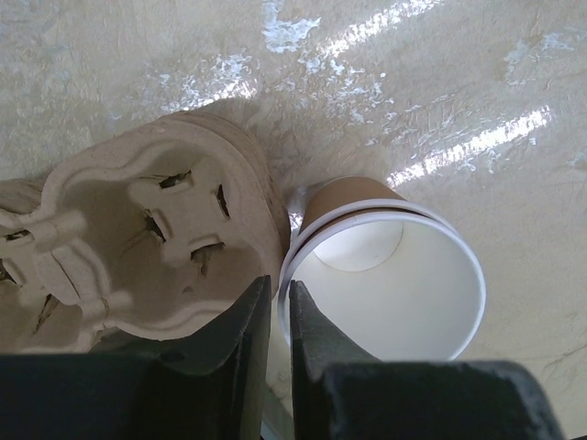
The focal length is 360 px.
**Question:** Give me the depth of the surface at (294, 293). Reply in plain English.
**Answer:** Its depth is about 118 mm.

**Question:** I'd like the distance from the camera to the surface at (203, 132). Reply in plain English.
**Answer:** Somewhere near 148 mm.

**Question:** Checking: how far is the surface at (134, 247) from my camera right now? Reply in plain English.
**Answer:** I'd say 198 mm.

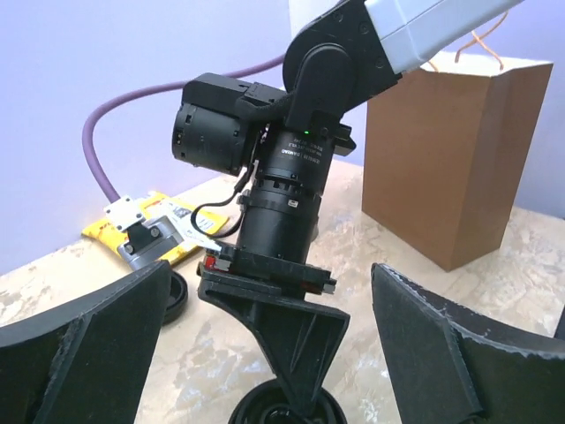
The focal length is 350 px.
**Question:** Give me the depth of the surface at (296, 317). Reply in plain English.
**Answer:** Its depth is about 232 mm.

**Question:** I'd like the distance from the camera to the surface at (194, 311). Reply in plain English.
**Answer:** Somewhere near 474 mm.

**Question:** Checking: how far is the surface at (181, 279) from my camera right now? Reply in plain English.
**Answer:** I'd say 490 mm.

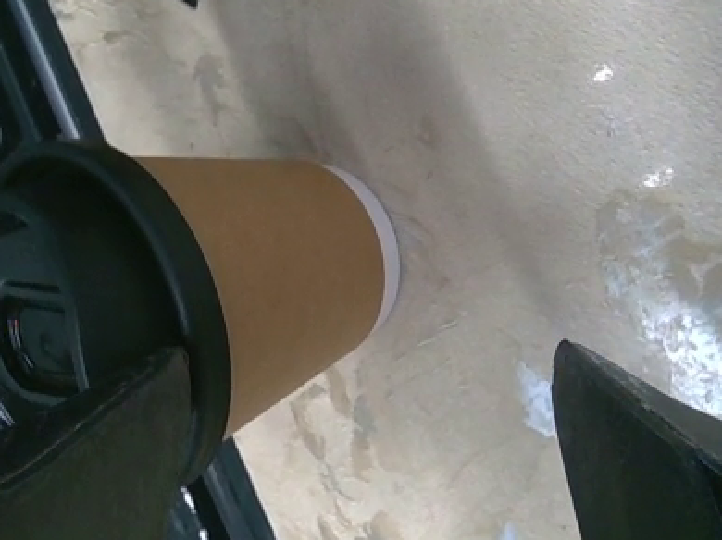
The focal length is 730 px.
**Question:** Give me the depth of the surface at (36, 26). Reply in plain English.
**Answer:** Its depth is about 327 mm.

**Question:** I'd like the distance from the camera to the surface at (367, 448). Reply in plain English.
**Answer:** Somewhere near 252 mm.

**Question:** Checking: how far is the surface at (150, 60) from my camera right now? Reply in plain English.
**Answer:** I'd say 281 mm.

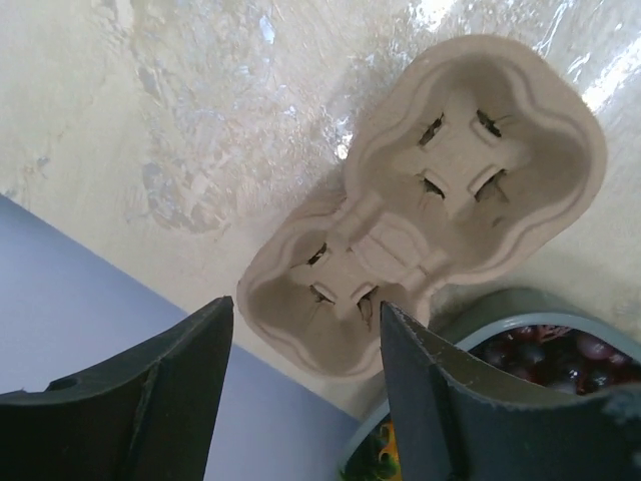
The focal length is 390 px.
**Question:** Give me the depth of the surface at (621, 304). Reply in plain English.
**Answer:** Its depth is about 277 mm.

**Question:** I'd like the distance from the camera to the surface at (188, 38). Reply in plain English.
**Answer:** Somewhere near 263 mm.

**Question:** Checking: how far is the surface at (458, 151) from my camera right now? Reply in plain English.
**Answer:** I'd say 219 mm.

